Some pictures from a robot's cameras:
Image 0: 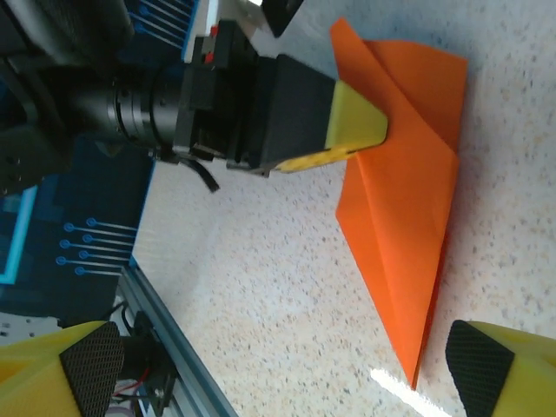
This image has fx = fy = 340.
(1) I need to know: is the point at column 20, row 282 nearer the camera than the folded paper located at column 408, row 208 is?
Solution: no
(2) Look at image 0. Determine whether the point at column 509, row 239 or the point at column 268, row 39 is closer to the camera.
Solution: point at column 509, row 239
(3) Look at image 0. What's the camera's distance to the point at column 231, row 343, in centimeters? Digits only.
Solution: 35.7
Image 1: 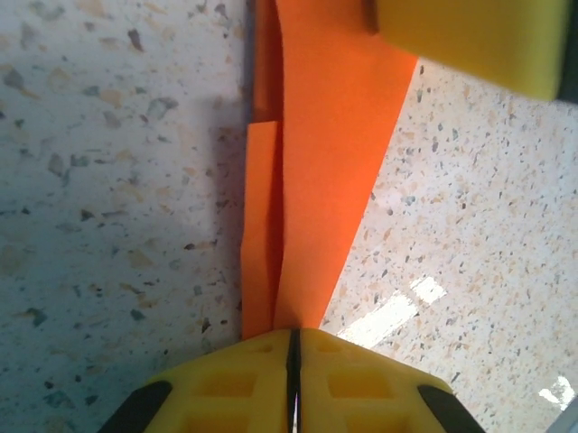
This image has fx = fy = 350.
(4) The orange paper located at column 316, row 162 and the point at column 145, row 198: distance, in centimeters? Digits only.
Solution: 3.9
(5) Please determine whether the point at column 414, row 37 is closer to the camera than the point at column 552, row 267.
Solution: yes
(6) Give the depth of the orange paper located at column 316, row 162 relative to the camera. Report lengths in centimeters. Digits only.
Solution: 8.3
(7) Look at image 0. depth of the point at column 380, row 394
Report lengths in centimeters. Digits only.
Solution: 21.1
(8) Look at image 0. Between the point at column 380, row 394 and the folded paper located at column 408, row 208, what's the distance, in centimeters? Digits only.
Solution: 11.9
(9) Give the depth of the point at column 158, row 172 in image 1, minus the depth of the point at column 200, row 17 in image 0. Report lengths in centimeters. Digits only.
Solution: -62.1
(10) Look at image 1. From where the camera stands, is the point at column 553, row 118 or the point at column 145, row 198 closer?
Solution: point at column 145, row 198
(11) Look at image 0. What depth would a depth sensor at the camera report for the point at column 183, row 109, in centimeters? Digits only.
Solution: 16.4
